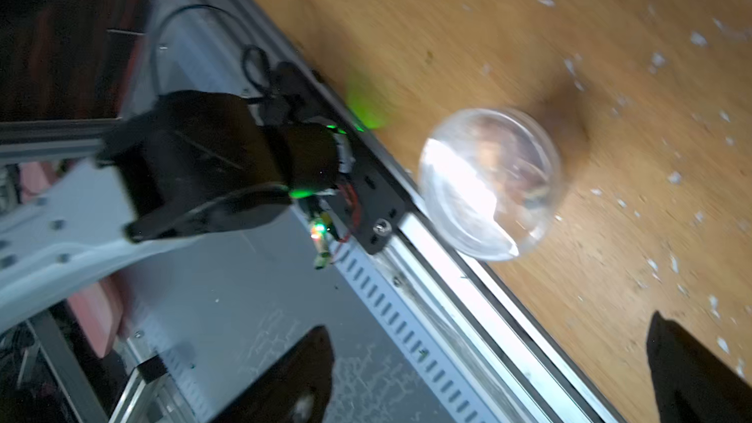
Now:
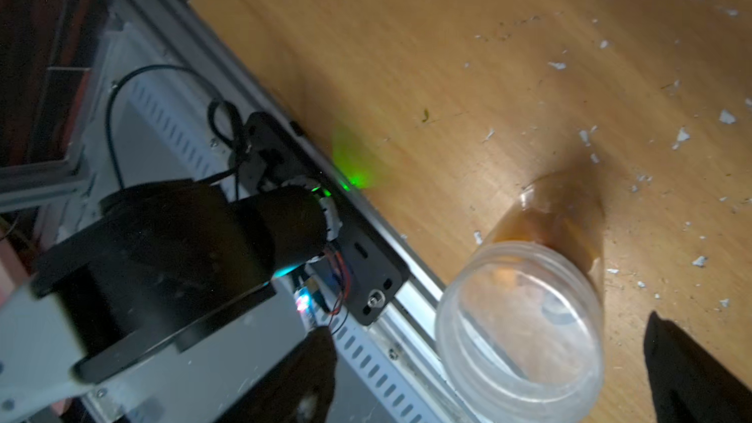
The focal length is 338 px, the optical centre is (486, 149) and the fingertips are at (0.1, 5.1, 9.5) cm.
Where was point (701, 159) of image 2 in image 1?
[675, 79]
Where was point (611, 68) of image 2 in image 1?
[593, 0]
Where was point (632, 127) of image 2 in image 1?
[613, 54]
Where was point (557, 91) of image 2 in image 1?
[545, 25]
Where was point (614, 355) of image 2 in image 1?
[597, 275]
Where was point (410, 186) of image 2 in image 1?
[415, 123]
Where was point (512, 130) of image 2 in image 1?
[505, 65]
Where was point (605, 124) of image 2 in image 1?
[588, 53]
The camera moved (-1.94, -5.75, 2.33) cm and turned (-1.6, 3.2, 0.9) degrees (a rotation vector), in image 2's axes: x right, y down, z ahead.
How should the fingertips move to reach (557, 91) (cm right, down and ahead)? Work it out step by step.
Same point in image 1: (545, 25)
Lens distortion: small, but non-square pixels can throw off triangulation
Depth by eye: about 22.9 cm
Right of the camera: about 4.8 cm
Down from the camera: about -3.7 cm
Offset = (right, down, depth) - fingertips = (4.8, -3.7, 22.9) - (0.1, 5.1, 9.5) = (4.7, -8.8, 13.4) cm
Between the fingers? no
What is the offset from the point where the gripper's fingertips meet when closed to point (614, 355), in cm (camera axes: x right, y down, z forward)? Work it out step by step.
Same point in image 1: (597, 275)
Lens distortion: small
Without the rotation = (597, 275) rotated by (1.6, -3.2, -0.9) degrees = (577, 261)
Disparity in y = 261 - 355 = -94 px
Pixels from centre = 261 - 149 = 112 px
Depth = (focal length * move down - pixels from centre * move ahead) / disparity = (338 * (-5.75) - 112 * 2.33) / (-94) = (-1943.5 - 260.96) / (-94) = -2204.46 / (-94) = 23.5 cm
Right of the camera: about 8.8 cm
Down from the camera: about 13.4 cm
Offset = (right, down, depth) - fingertips = (8.8, 13.4, 23.5) - (0.1, 5.1, 9.5) = (8.7, 8.3, 14.0) cm
Between the fingers? no
